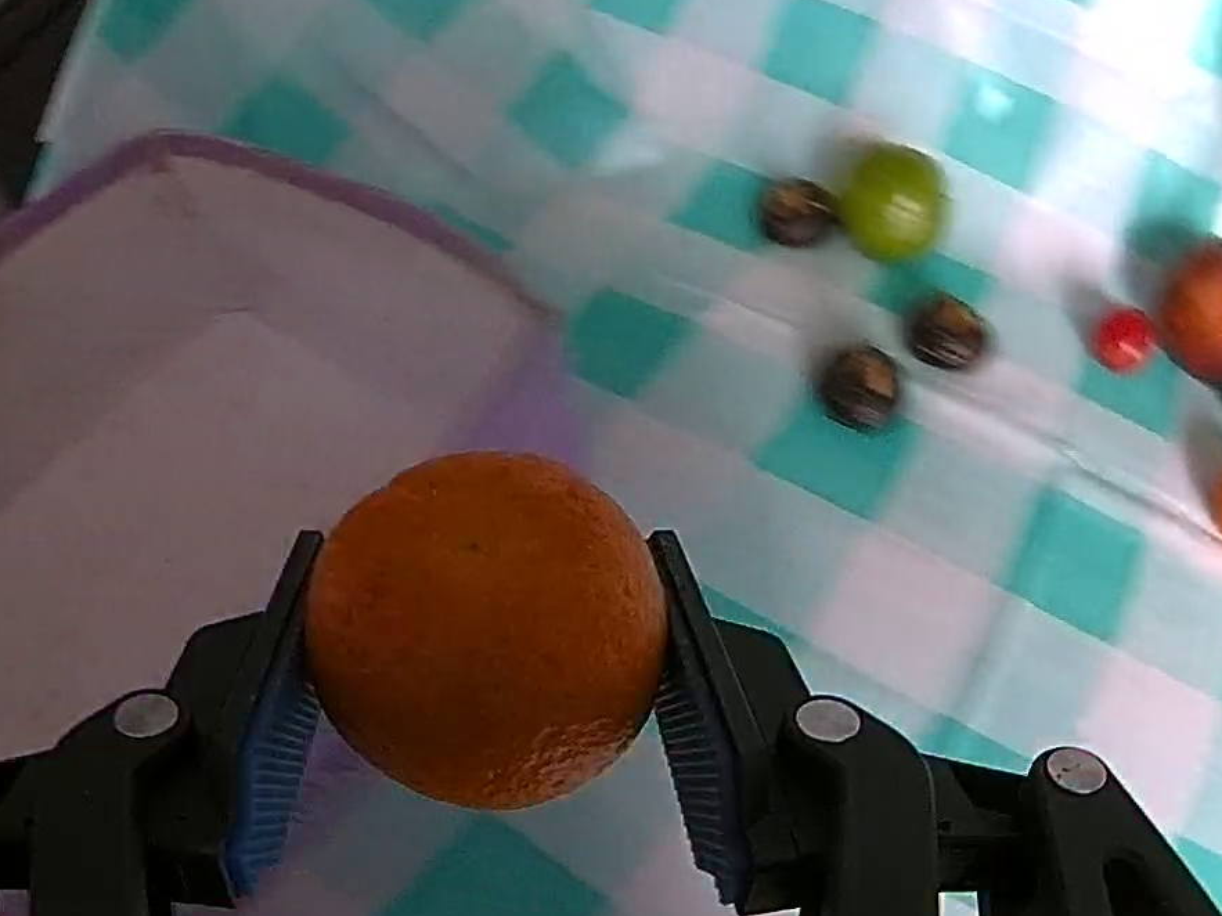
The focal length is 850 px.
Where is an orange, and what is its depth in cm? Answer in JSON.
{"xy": [483, 612], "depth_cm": 8.8}
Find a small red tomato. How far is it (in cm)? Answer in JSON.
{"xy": [1121, 343], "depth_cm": 30.9}
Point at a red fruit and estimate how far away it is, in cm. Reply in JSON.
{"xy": [1214, 318], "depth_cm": 28.0}
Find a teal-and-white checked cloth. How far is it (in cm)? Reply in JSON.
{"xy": [568, 38], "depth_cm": 46.2}
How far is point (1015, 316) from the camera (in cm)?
35.8
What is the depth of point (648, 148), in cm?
47.1
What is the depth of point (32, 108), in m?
0.64
